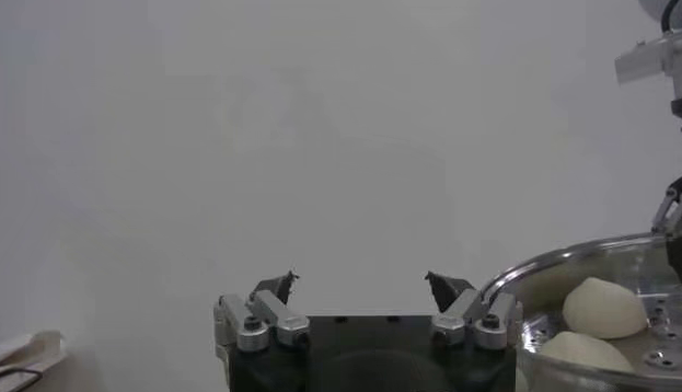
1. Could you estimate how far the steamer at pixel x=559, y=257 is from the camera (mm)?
447 mm
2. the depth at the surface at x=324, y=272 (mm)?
625 mm
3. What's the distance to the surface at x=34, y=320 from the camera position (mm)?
601 mm
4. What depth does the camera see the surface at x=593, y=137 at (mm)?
630 mm
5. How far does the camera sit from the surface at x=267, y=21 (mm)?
604 mm
